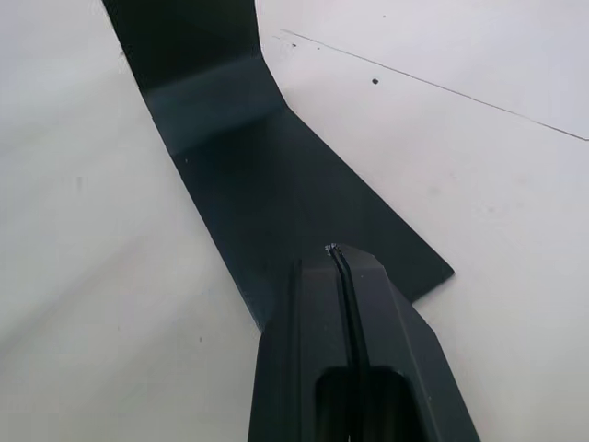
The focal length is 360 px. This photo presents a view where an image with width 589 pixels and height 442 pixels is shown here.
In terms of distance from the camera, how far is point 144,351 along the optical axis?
3.55 inches

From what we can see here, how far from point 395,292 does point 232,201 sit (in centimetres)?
6.4

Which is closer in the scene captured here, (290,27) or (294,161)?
(294,161)

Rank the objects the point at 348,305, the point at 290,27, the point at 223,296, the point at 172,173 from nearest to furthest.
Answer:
1. the point at 348,305
2. the point at 223,296
3. the point at 172,173
4. the point at 290,27

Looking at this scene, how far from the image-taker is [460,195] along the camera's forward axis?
0.382ft

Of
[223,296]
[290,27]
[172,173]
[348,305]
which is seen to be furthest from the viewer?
[290,27]

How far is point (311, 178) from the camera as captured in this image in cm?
12.5

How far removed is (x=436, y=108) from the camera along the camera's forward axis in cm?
14.1

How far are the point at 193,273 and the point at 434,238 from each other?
0.071 metres

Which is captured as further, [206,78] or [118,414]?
[206,78]

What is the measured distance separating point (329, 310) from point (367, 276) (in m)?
0.015

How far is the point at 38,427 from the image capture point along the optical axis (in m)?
0.081

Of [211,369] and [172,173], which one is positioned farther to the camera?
[172,173]

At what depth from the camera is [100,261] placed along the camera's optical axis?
0.107 meters

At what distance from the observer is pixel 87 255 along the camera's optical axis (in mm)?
109

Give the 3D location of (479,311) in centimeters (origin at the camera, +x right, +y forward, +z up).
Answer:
(4.8, 9.2, -2.3)

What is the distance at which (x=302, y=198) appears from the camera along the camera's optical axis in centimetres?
12.0

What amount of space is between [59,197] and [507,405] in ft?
0.468

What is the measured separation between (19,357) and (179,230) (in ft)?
0.167

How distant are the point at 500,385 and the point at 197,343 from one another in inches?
2.81

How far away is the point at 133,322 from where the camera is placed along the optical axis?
0.313ft

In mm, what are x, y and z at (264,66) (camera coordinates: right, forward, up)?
(-12, 147, 63)

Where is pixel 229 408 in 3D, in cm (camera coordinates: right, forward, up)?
(-1.4, 7.9, -4.1)
